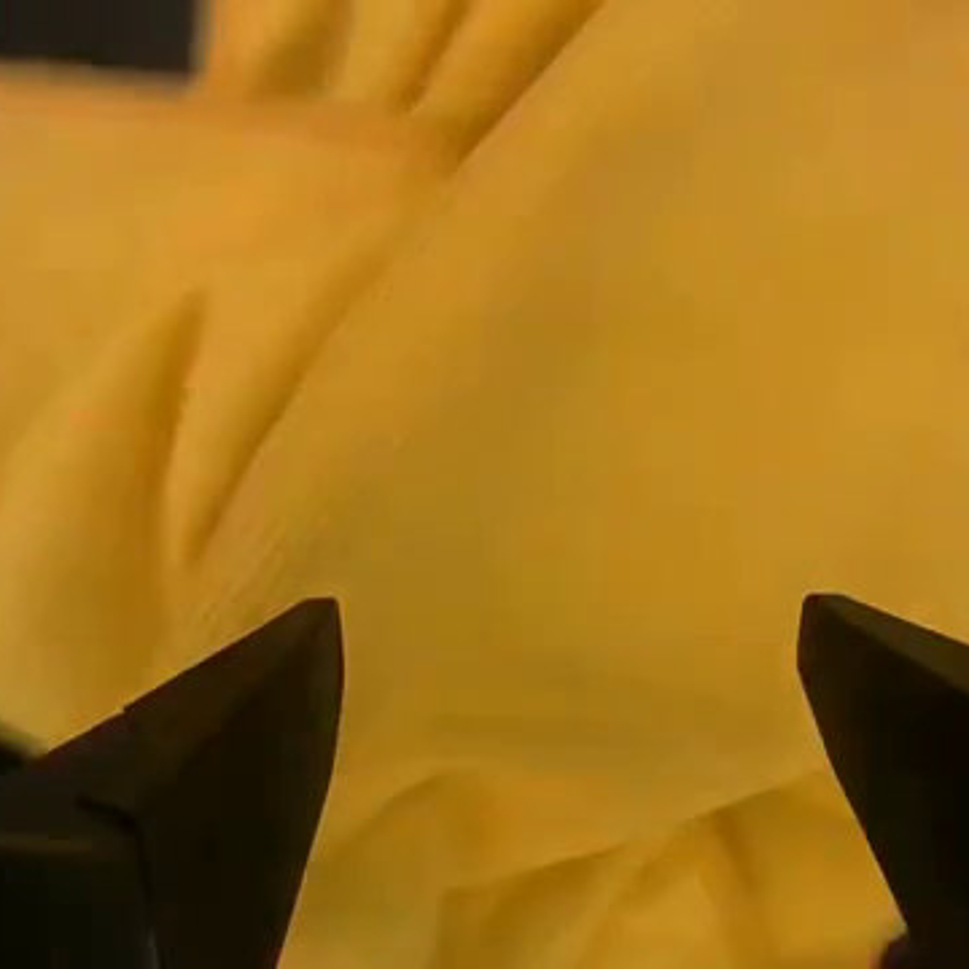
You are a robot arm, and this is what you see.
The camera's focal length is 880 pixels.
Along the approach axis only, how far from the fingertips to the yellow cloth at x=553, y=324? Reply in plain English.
Ignoring sideways offset, the yellow cloth at x=553, y=324 is ahead of the fingertips along the tool axis by 41 mm.

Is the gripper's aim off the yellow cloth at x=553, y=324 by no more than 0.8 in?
no

